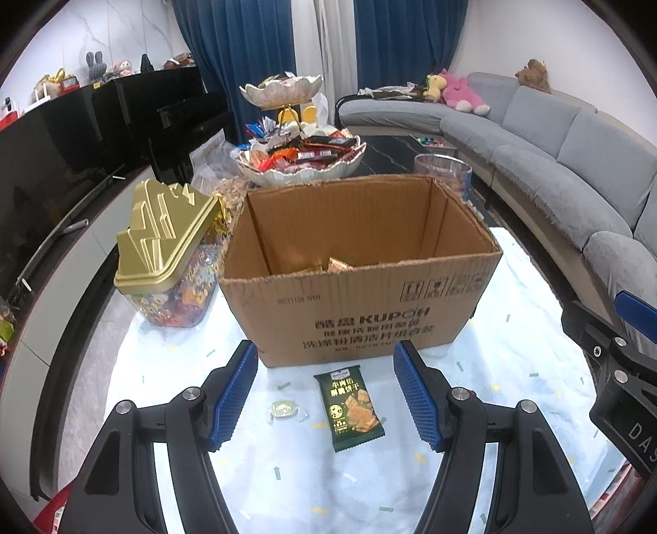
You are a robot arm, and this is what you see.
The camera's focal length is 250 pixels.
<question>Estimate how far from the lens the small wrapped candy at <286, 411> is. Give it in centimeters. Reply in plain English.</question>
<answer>The depth is 23.9cm.</answer>
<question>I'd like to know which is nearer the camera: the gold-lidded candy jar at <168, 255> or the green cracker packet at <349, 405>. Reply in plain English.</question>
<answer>I'd say the green cracker packet.</answer>
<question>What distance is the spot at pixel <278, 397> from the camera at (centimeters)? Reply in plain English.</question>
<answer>Maybe 25.5cm.</answer>
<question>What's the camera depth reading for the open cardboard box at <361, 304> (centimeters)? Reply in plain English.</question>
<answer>Roughly 19.8cm.</answer>
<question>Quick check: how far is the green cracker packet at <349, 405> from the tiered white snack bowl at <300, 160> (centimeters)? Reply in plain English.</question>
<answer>approx 41.8cm</answer>
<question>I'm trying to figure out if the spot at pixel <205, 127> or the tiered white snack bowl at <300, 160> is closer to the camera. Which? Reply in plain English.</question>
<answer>the tiered white snack bowl at <300, 160></answer>
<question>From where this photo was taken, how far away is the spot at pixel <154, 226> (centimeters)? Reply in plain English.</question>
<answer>27.3cm.</answer>
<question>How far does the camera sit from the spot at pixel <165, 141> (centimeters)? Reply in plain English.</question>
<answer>I'd estimate 127.9cm.</answer>
